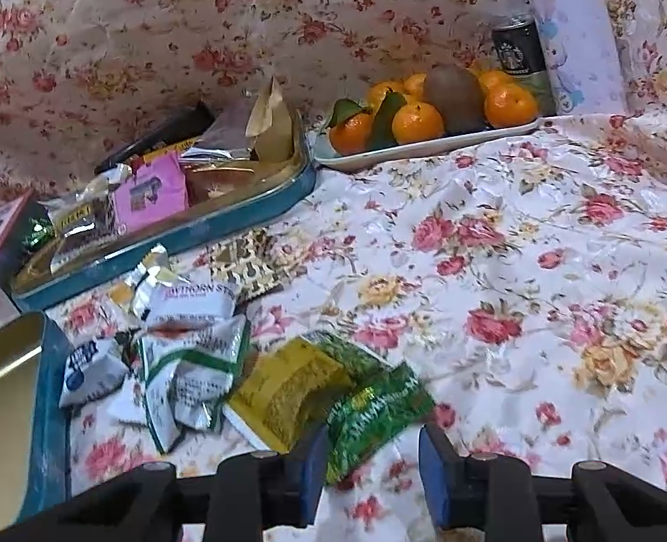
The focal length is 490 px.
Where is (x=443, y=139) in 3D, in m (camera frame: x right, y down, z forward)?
(0.084, -0.104, 0.369)

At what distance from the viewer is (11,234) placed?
0.426 metres

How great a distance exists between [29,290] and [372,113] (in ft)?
1.119

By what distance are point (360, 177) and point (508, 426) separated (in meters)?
0.244

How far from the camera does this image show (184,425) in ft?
0.775

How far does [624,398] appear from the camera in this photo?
0.172m

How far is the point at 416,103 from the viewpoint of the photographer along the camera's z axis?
1.234 feet

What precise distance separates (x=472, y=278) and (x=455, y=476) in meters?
0.178

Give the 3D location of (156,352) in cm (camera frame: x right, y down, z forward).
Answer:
(-9.2, 4.1, 24.1)

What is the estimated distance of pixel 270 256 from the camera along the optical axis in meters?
0.338

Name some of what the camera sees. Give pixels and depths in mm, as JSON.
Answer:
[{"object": "green packet", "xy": [377, 409], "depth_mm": 192}, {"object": "lilac bottle", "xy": [569, 12], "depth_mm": 319}, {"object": "yellow packet", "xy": [291, 392], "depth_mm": 205}]

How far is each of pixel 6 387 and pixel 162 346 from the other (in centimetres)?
19.5

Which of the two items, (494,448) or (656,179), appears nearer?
(494,448)

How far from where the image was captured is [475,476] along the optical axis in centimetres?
8.8

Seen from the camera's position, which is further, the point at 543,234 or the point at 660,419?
the point at 543,234

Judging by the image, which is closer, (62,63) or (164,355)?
(164,355)

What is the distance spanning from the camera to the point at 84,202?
1.299ft

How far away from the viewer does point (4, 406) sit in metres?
0.302
